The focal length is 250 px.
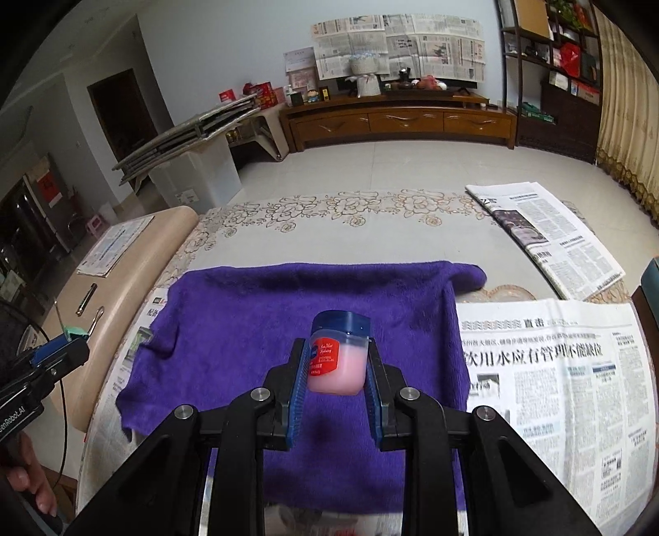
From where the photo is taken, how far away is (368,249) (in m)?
0.319

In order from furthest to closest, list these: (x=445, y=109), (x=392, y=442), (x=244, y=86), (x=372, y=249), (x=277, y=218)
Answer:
1. (x=244, y=86)
2. (x=445, y=109)
3. (x=277, y=218)
4. (x=372, y=249)
5. (x=392, y=442)

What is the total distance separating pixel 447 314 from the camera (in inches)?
7.78

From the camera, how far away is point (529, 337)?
19.1cm

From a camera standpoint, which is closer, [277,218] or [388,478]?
[388,478]

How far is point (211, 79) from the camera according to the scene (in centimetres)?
163.4

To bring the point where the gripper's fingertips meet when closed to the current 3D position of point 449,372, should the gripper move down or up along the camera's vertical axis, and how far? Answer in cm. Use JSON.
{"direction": "down", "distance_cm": 3.1}

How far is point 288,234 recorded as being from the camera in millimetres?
373

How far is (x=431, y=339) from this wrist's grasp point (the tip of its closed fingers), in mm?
120

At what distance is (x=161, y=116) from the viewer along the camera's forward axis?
8.035ft

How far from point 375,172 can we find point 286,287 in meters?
1.283

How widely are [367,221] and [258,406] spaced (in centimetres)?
32.3

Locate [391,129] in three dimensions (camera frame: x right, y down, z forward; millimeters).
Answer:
(409, -1104, 1570)

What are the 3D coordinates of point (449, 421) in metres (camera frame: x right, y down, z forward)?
(0.036, 0.044, 0.066)

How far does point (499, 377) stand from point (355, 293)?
0.166m

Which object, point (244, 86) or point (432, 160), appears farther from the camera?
point (244, 86)

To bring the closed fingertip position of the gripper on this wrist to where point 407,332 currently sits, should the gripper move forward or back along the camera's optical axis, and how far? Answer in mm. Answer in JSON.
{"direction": "forward", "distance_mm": 96}

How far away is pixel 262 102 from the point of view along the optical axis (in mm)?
1564

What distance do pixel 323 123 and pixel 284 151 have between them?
379 mm

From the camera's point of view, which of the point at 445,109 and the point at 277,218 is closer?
the point at 277,218

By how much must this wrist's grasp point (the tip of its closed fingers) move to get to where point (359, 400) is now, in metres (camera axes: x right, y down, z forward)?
(0.020, 0.061, 0.063)

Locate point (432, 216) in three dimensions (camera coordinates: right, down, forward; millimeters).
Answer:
(142, -95, 340)

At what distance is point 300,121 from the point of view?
1627 mm

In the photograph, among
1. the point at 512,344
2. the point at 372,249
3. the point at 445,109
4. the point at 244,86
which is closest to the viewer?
the point at 512,344

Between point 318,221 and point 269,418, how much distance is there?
34.2cm

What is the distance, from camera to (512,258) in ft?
0.860

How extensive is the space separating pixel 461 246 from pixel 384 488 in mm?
277
